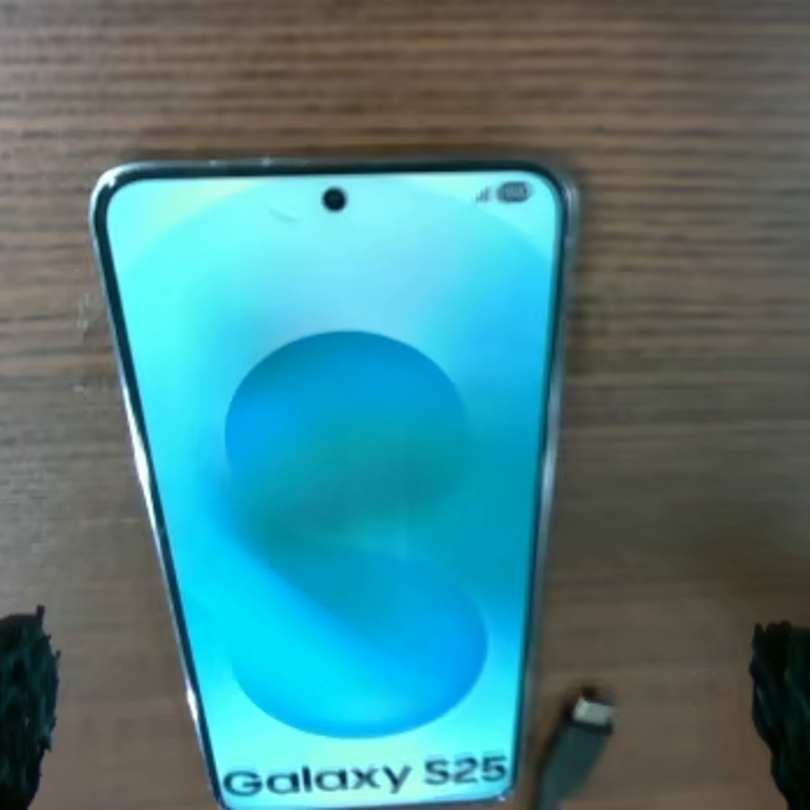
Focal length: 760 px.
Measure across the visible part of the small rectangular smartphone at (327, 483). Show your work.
Actual size ≈ 7.2 cm
Edges: (142, 483), (551, 483)
Size in the image = 551 - 142 = 409 px
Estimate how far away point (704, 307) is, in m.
0.133
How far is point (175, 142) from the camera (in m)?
0.112
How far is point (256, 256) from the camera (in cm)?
11.2
